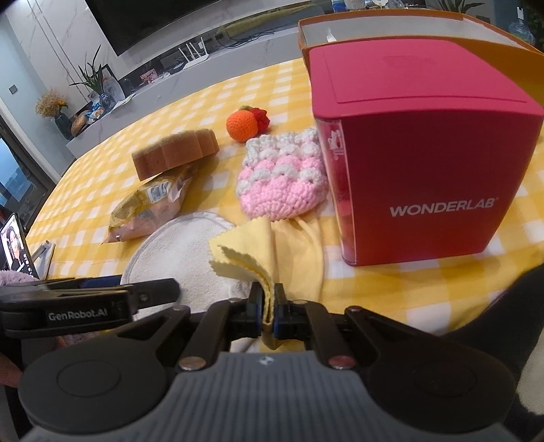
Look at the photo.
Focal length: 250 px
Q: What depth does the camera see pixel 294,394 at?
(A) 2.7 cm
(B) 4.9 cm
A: (B)
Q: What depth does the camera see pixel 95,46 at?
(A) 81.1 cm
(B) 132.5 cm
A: (B)
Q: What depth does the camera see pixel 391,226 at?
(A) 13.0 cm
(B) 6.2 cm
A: (A)
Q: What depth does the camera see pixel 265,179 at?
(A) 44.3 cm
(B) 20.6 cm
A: (B)
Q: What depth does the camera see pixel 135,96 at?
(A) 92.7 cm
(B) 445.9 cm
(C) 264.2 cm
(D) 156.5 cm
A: (D)
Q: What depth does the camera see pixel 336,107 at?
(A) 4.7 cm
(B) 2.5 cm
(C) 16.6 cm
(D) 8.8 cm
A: (D)
